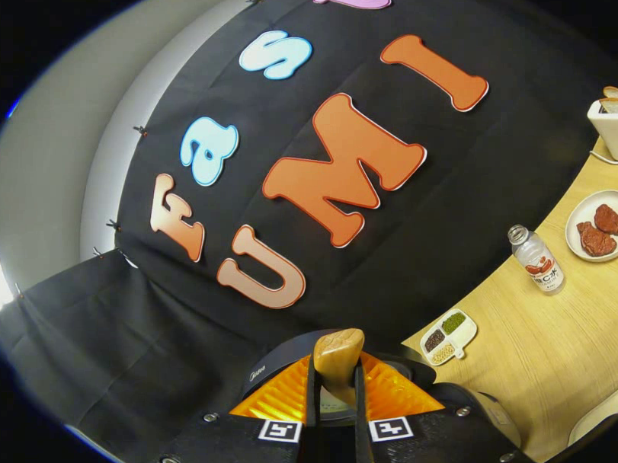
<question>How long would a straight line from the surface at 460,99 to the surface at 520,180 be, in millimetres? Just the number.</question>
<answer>292</answer>
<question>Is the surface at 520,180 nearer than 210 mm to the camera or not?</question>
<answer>No.</answer>
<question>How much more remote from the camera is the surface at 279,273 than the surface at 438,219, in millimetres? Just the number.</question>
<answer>198</answer>
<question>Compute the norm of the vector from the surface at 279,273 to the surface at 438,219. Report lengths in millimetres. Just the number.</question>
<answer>509</answer>
